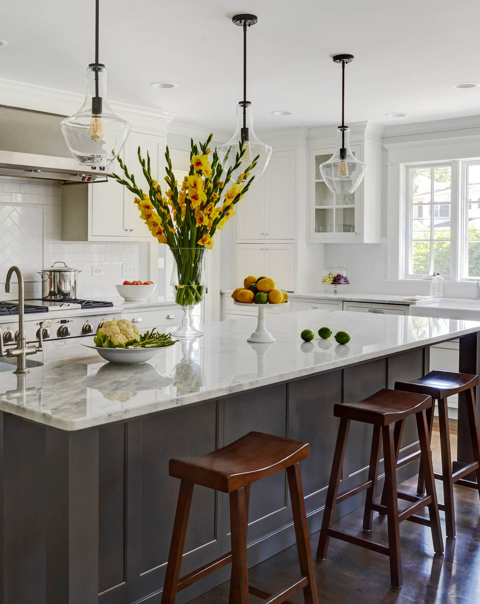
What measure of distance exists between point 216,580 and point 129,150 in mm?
3939

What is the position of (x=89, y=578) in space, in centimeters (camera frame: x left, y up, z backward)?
(40, -75, -175)

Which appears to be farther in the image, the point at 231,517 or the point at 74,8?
the point at 74,8

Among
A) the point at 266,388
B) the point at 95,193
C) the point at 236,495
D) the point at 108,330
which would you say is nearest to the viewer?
the point at 236,495

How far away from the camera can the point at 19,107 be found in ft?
15.9

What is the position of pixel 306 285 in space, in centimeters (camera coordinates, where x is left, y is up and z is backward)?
(-68, 16, -698)

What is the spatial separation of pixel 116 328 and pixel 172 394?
1.84 feet

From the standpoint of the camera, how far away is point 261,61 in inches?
172

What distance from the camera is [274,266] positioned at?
702cm

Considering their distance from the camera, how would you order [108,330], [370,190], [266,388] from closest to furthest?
[108,330]
[266,388]
[370,190]

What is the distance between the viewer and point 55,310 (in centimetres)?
466

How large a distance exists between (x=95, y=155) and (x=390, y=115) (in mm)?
4005

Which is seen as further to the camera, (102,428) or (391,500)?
(391,500)

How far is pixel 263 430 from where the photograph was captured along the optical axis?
9.43 ft

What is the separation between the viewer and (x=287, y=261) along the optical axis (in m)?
6.90

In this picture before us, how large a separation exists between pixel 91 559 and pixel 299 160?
5560 millimetres

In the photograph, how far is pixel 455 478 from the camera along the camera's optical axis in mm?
3306

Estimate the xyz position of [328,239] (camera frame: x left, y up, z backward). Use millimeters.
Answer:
(-872, 619, -6775)

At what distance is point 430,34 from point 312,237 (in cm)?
309

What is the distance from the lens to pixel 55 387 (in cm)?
202

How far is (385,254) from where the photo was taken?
22.4 feet

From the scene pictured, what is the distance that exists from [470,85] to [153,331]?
3.52 metres

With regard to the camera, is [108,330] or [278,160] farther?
[278,160]
